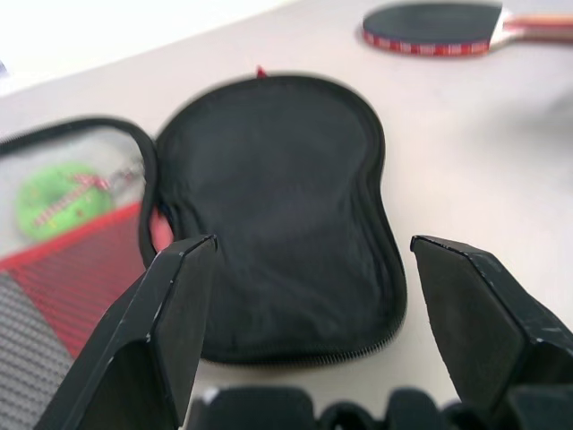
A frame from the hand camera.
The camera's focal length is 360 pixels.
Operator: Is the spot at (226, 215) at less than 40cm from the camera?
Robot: Yes.
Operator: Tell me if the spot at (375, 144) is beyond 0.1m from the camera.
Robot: Yes.
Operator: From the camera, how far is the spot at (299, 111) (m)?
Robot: 0.286m.
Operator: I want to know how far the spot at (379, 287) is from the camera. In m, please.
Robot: 0.173m.
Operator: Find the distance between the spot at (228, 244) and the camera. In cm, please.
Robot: 20.6cm.
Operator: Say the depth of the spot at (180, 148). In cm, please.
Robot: 26.4cm.
